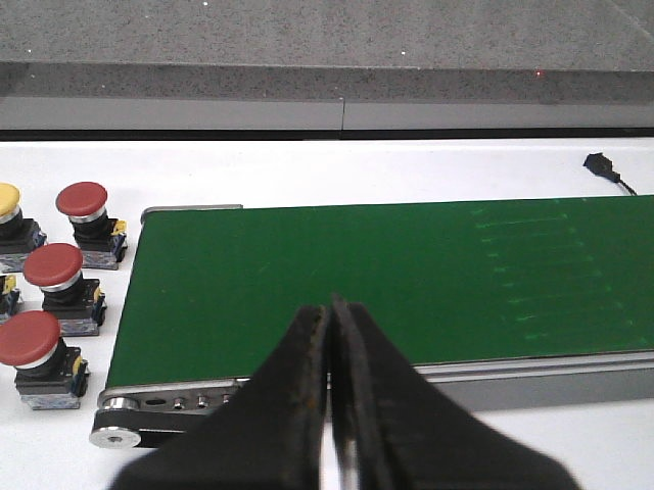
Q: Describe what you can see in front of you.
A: A flat conveyor belt with a metal frame lies across a pale work surface. To its left are several small dark blocks with round, coloured tops, and a short black cable end sticks up behind the belt on the right. A dark, blurry shape from my own gripper rises from the bottom of the view, and a speckled grey surface is in the background.
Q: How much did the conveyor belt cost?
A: I can't tell from the photo.
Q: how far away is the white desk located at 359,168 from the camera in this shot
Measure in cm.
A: ~56.2 centimetres
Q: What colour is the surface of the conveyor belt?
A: Dark green.
